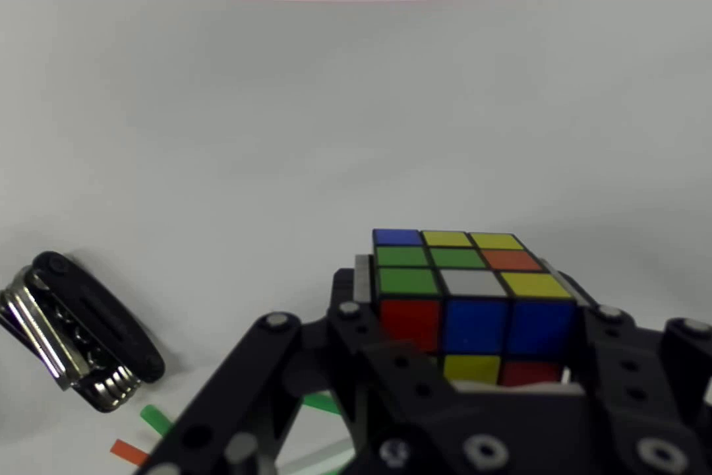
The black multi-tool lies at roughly 234 millimeters from the camera.
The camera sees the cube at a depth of 130 millimeters.
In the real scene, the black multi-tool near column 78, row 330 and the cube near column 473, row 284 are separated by 208 millimeters, point to point.
